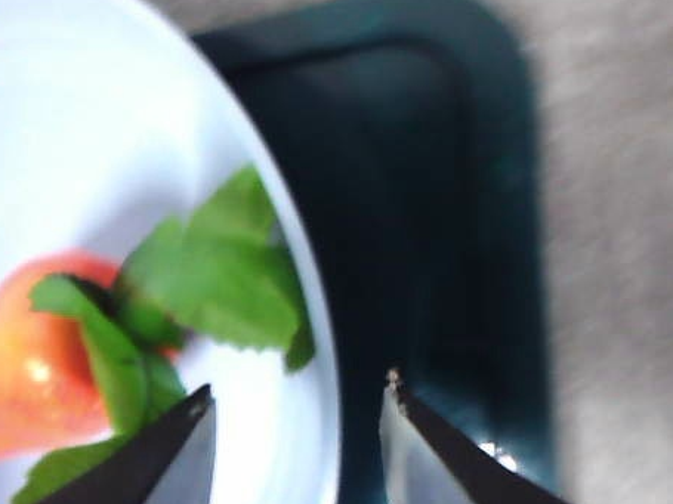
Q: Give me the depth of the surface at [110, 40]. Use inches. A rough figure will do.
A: 6 inches.
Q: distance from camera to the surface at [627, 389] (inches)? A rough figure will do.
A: 5 inches.
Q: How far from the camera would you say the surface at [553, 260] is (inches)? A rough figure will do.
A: 6 inches.
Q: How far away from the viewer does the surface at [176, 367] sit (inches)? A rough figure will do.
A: 5 inches.
